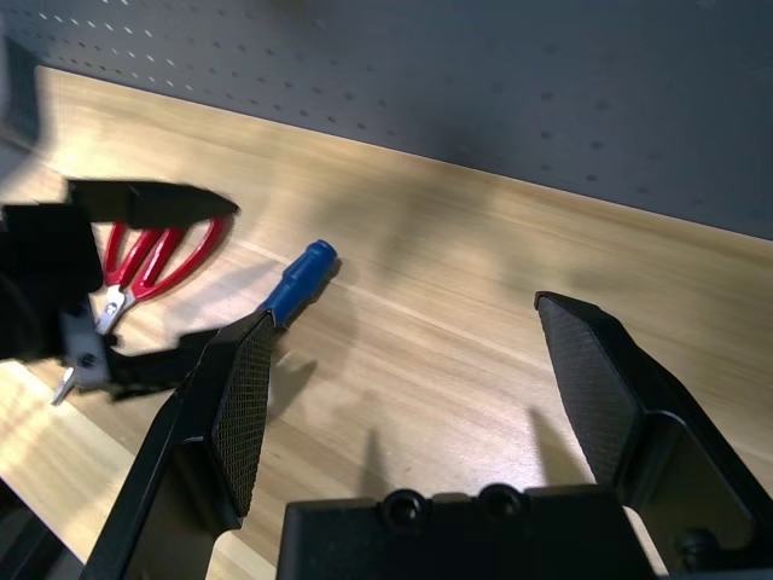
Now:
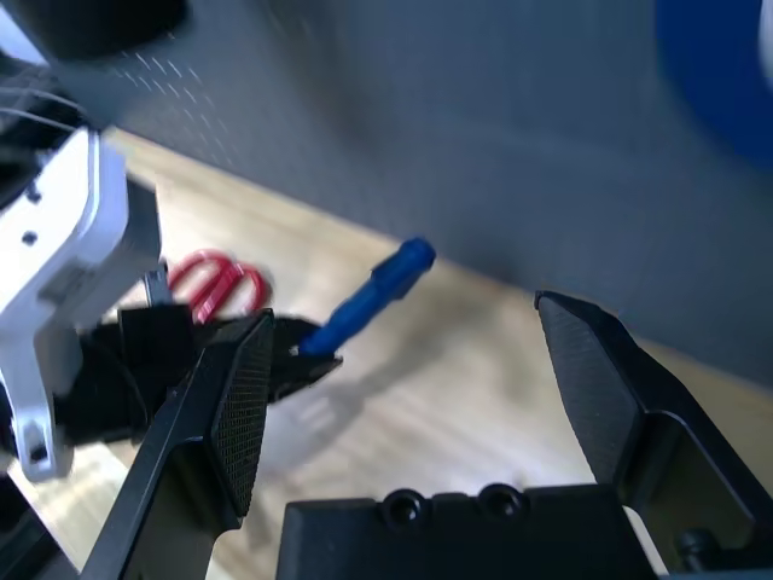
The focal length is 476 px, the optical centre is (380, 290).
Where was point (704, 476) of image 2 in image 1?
on the gripper
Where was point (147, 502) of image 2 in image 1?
on the gripper
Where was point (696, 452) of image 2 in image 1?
on the gripper
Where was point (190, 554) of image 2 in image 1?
on the gripper
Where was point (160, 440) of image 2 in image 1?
on the gripper
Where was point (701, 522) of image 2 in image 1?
on the gripper
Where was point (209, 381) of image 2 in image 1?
on the gripper
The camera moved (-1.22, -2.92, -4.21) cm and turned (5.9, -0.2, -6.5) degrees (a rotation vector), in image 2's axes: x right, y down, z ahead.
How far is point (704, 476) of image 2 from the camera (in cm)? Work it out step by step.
Match in image 1: it moves with the camera, so can't triangulate
Depth ~ 7.0 cm
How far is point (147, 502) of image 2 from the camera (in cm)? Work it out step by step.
Match in image 1: it moves with the camera, so can't triangulate
Depth ~ 6.9 cm
